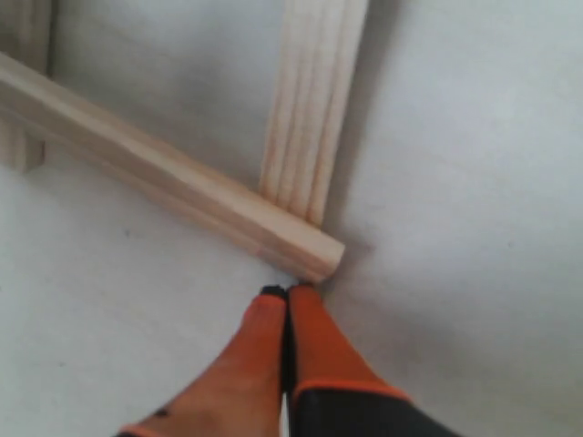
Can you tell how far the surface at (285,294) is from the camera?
11.0cm.
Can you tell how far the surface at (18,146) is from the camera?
13.2cm.
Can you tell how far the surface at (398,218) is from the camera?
11.9cm.
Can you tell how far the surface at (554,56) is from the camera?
10.2cm.
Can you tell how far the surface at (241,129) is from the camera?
12.2cm.
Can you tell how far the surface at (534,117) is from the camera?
10.6cm.
